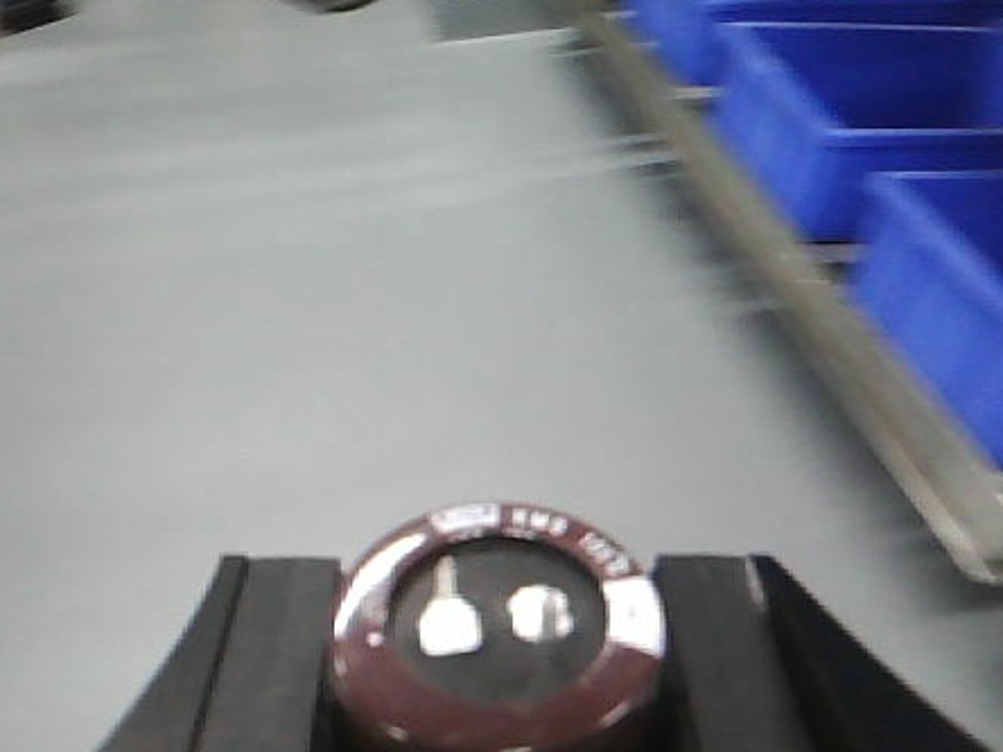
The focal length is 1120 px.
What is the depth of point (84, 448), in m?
1.652
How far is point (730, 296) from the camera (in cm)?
189.3
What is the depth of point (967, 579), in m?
1.464
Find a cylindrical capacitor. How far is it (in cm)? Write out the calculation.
Pixel: (498, 646)
Endpoints: (342, 707), (649, 707)
Size in the image = 649 - 342 = 307 px
Actual size ~ 2.9 cm
Distance from the camera = focal length * actual size / size in the image = 1120 * 2.9 / 307 = 10.6 cm
